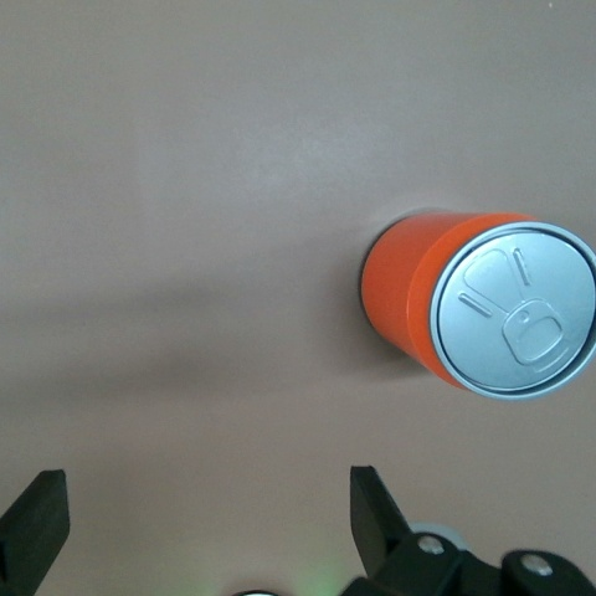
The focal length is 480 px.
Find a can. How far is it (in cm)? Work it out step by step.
Pixel: (496, 298)
Edges: (455, 385), (513, 213)
Apparent size = √((513 − 455)² + (385 − 213)²) = 182 px
Actual size ≈ 16.2 cm
Distance from the camera = focal length × actual size / apparent size = 480 × 16.2 / 182 = 42.7 cm
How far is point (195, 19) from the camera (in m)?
0.561
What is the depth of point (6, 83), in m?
0.568
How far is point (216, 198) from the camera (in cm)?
59.7
